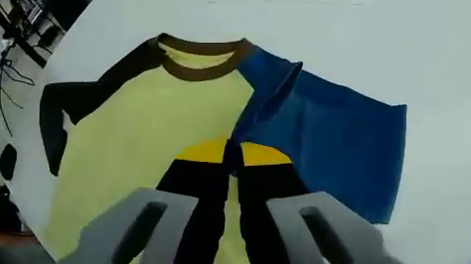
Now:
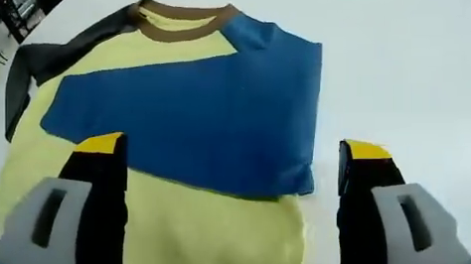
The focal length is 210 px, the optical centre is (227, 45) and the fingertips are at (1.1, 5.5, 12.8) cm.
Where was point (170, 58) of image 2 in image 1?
[194, 97]
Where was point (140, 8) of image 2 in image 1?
[159, 43]
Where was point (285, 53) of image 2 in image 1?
[302, 91]
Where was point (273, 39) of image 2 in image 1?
[290, 77]
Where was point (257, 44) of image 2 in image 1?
[275, 82]
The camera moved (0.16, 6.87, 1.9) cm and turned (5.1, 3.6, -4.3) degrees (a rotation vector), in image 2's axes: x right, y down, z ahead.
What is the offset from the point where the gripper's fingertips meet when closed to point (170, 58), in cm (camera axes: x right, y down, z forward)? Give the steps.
In image 1: (194, 97)
Lens distortion: small
Without the rotation = (194, 97) rotated by (-5.1, -3.6, 4.3) degrees = (175, 115)
Disparity in y = 115 − 58 = 57 px
Pixels from centre = 115 − 45 = 70 px
Depth = (focal length × move down − pixels from centre × move ahead) ÷ disparity = (210 × 6.87 − 70 × 1.9) ÷ 57 = (1442.7 − 133) ÷ 57 = 1309.7 ÷ 57 = 23.0 cm
Right of the camera ≈ -6.5 cm
Down from the camera ≈ 1.4 cm
Offset = (right, down, depth) − fingertips = (-6.5, 1.4, 23.0) − (1.1, 5.5, 12.8) = (-7.6, -4.1, 10.2) cm
Between the fingers? no
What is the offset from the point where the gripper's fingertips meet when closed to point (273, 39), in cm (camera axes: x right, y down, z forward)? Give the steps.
In image 1: (290, 77)
Lens distortion: small
Without the rotation = (290, 77) rotated by (-5.1, -3.6, 4.3) degrees = (274, 100)
Disparity in y = 100 − 39 = 61 px
Pixels from centre = 100 − 45 = 55 px
Depth = (focal length × move down − pixels from centre × move ahead) ÷ disparity = (210 × 6.87 − 55 × 1.9) ÷ 61 = (1442.7 − 104.5) ÷ 61 = 1338.2 ÷ 61 = 21.9 cm
Right of the camera = (x − centre x) × depth ÷ focal length = (273 − 227) × 21.9 ÷ 210 = 4.8 cm
Down from the camera = (y − centre y) × depth ÷ focal length = (39 − 45) × 21.9 ÷ 210 = -0.6 cm
Offset = (right, down, depth) − fingertips = (4.8, -0.6, 21.9) − (1.1, 5.5, 12.8) = (3.7, -6.1, 9.1) cm
Between the fingers? no
